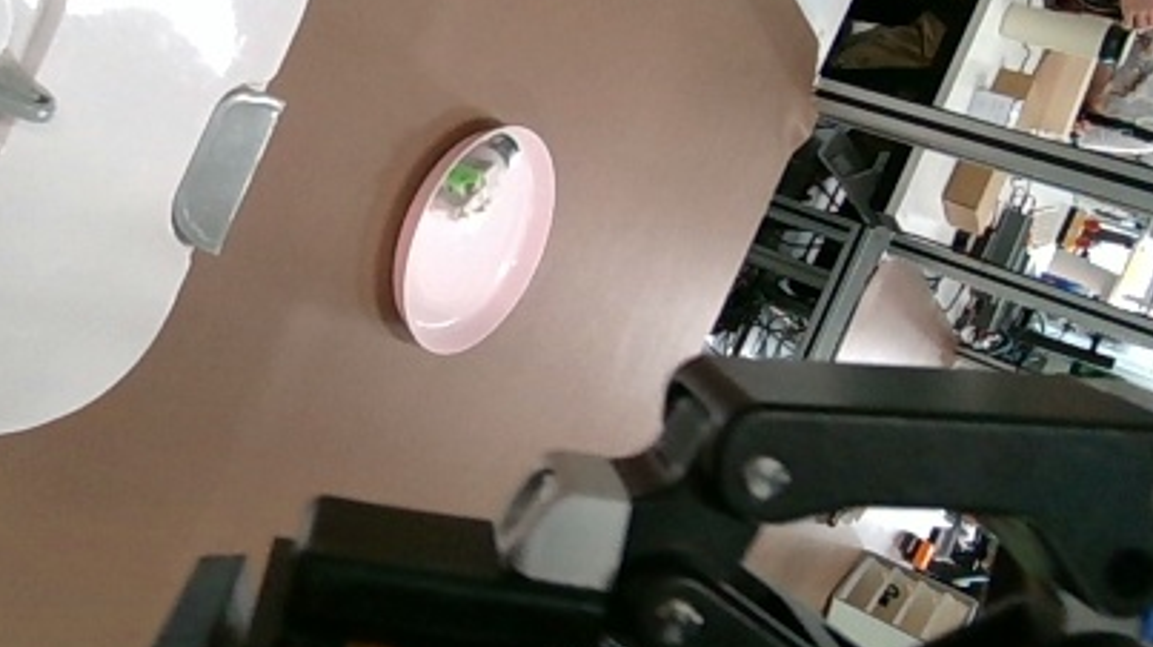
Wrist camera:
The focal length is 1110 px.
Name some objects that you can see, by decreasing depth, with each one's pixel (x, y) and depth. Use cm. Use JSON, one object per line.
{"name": "pink plate", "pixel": [473, 236], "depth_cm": 81.4}
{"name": "small green white object", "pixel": [473, 181], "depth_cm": 78.7}

